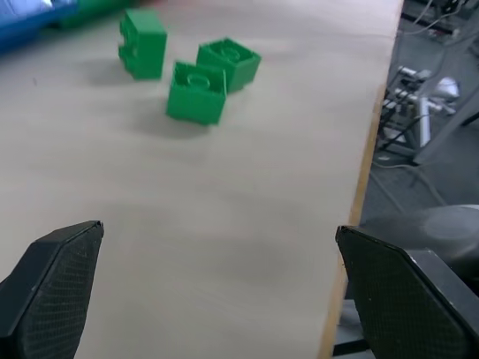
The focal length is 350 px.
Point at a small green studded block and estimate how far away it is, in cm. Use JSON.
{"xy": [226, 55], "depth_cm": 23.8}
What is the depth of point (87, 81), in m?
0.214
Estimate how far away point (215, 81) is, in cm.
20.7
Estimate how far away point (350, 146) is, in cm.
21.8
